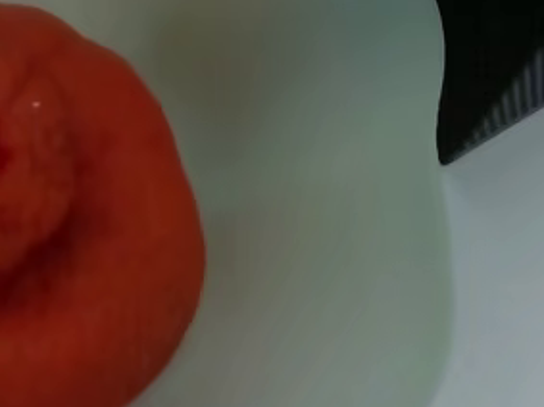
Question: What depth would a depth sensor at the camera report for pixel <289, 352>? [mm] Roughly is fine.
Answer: 219

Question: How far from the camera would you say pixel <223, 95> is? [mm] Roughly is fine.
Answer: 254

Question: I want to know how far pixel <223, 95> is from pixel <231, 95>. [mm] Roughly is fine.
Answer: 2

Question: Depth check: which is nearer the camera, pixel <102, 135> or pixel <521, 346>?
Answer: pixel <102, 135>

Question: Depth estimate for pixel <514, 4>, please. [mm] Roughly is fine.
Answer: 227

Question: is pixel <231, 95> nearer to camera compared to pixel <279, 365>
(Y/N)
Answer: N

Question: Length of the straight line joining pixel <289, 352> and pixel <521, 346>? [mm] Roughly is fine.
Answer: 71

